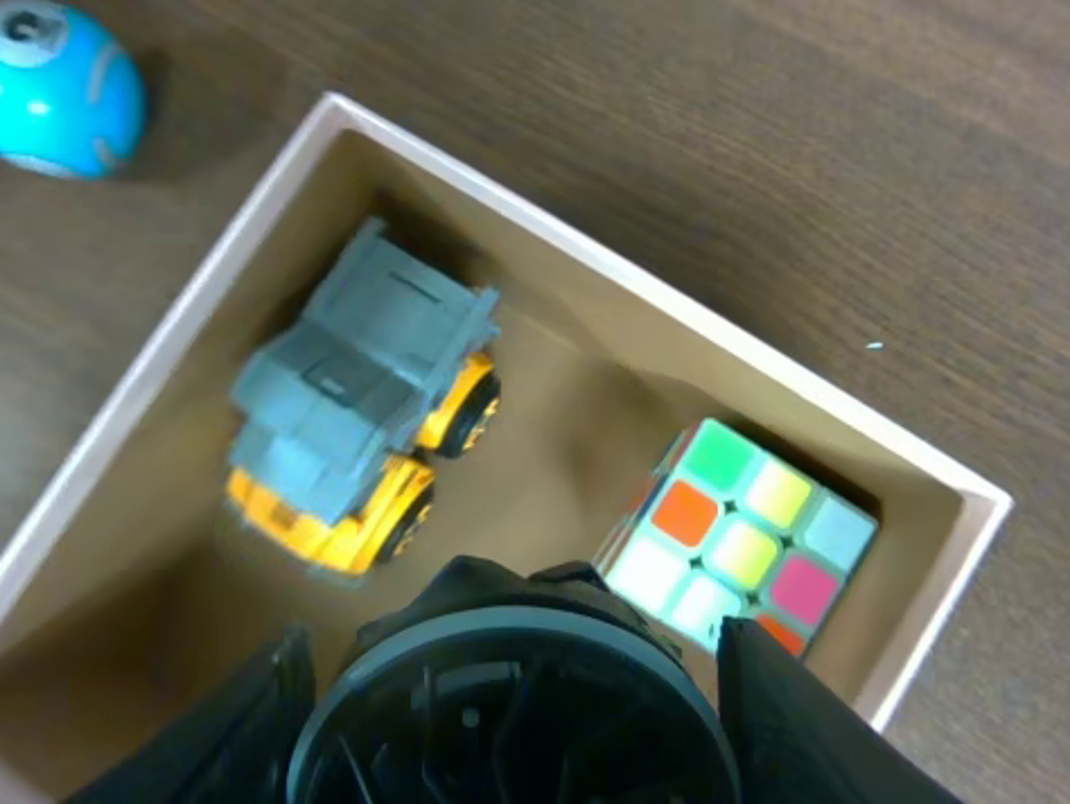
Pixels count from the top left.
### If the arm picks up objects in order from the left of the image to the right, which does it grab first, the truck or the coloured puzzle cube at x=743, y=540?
The truck.

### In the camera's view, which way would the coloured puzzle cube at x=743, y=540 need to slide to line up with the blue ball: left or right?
Left.

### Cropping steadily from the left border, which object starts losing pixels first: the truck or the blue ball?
The blue ball.

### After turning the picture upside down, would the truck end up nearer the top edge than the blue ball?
Yes.

